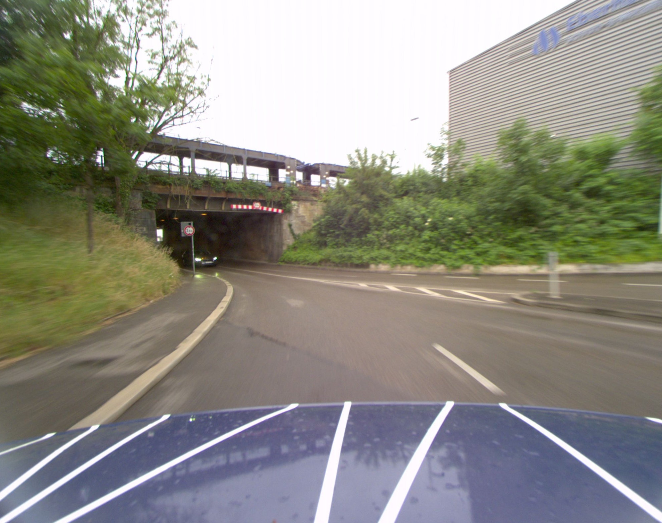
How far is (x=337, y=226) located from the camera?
21.6m

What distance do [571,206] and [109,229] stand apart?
21.8m

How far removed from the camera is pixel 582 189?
1578 centimetres

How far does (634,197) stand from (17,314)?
21.3 metres

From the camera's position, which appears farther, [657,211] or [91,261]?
[657,211]

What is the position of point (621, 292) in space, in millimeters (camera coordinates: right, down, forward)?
(8799, 926, 8648)

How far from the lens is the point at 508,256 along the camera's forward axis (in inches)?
522

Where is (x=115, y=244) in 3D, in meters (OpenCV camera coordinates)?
(-8.81, -0.74, 12.99)

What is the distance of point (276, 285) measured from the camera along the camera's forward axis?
14026mm

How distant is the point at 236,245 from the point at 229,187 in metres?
11.5

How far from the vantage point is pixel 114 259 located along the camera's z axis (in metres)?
10.2

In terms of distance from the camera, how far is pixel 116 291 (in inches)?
317

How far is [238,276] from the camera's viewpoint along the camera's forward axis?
61.1 ft

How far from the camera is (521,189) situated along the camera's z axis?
13419 mm

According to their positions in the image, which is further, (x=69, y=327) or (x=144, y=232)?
(x=144, y=232)

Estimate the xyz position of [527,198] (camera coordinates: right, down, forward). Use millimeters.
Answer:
(8661, -2760, 12682)

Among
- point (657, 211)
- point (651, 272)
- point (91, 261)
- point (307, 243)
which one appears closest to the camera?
point (91, 261)

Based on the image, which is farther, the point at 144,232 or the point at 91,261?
the point at 144,232

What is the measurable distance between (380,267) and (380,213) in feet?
15.6

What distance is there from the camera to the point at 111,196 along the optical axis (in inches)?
691

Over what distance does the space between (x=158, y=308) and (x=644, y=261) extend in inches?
685

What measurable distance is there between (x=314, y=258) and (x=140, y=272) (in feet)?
41.7

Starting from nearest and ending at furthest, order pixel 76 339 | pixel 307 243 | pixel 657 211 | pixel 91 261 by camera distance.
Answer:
pixel 76 339 < pixel 91 261 < pixel 657 211 < pixel 307 243
